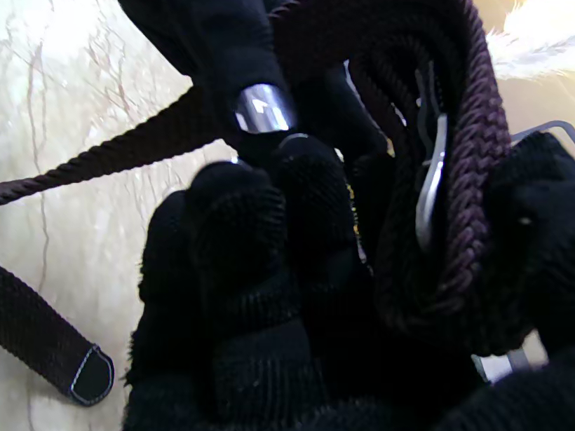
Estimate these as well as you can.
Give an estimate of the distance between the spot at pixel <164, 251> and the spot at pixel <205, 419>. [inches]
Answer:
About 1.5 inches.
how far the spot at pixel <1, 291> from the spot at pixel <30, 10>
[inches]
Answer:
About 9.3 inches.
Which one's nearer, the spot at pixel <205, 419> or the spot at pixel <70, 19>?
Answer:
The spot at pixel <205, 419>.
Could you estimate how far the spot at pixel <164, 251> is from the camera (inches)?
Answer:
About 3.8 inches.
Work out how far the spot at pixel <61, 382> is from the camera's viewpoint. [inches]
Answer:
About 9.9 inches.
